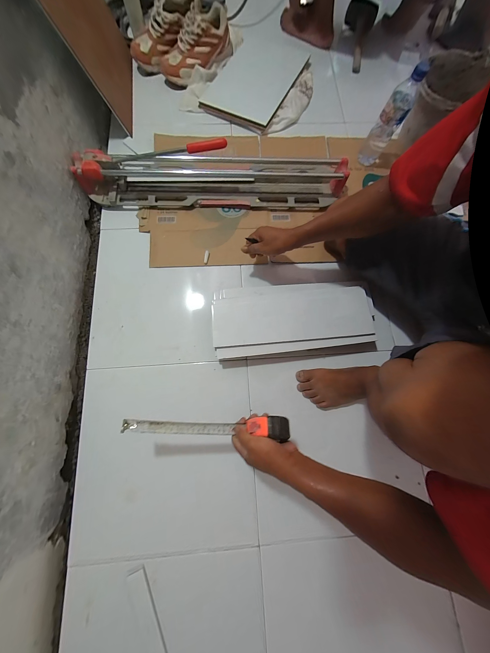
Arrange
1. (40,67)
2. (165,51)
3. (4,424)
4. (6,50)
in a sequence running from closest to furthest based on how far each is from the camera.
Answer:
(4,424)
(6,50)
(40,67)
(165,51)

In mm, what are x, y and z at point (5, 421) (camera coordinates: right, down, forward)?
(-432, 172, 395)

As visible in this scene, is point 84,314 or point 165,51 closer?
point 84,314

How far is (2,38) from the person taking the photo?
42.8 cm

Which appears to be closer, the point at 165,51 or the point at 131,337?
the point at 131,337

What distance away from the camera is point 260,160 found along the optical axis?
24.61 inches

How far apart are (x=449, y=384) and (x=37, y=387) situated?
676 millimetres

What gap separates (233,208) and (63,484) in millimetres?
836

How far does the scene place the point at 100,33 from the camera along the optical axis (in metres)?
0.61

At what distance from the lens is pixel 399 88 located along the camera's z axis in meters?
0.58

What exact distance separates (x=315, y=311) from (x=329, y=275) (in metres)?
0.16

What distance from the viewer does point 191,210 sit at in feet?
2.16

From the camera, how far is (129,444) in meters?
0.56

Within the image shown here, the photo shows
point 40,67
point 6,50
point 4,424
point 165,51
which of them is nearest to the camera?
point 4,424

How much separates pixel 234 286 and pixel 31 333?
457 millimetres

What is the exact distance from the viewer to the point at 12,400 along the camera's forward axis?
0.41 metres

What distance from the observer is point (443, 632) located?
511 mm

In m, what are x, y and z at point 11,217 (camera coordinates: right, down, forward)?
(-0.459, -0.213, 0.428)

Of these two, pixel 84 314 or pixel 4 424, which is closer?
pixel 4 424

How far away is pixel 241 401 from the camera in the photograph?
0.55m

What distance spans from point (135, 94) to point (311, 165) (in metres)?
0.69

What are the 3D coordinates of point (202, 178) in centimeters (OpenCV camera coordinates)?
(-12.5, -43.5, 63.6)

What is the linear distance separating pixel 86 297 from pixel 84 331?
0.10 m
